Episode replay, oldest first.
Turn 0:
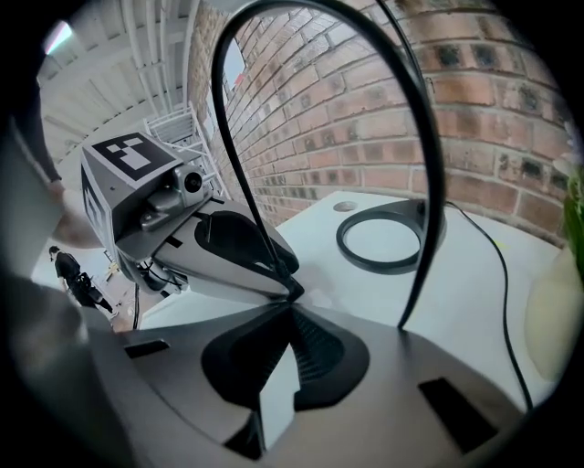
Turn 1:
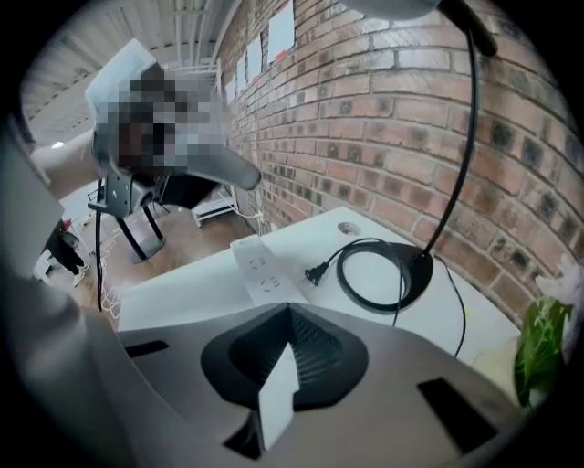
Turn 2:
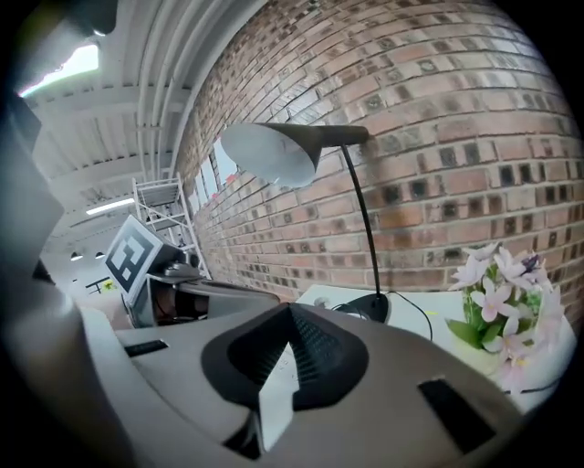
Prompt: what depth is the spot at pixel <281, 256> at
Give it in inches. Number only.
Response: 24.3

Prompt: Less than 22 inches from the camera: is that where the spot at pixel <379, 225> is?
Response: Yes.

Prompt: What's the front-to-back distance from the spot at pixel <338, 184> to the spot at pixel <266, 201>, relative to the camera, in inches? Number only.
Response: 8.0

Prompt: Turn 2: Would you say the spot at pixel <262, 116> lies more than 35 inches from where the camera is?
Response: No.

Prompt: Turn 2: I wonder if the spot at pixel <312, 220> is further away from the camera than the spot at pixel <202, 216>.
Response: No.

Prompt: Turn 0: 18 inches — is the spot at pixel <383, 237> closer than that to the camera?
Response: Yes.

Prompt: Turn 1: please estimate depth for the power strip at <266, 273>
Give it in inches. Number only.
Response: 7.2

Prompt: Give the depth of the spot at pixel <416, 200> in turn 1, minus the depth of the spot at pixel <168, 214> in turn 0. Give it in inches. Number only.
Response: 6.2

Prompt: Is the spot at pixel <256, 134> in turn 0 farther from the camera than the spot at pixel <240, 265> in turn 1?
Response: Yes.

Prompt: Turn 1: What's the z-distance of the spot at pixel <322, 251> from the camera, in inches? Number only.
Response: 10.3

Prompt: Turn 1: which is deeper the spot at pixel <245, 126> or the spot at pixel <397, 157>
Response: spot at pixel <245, 126>

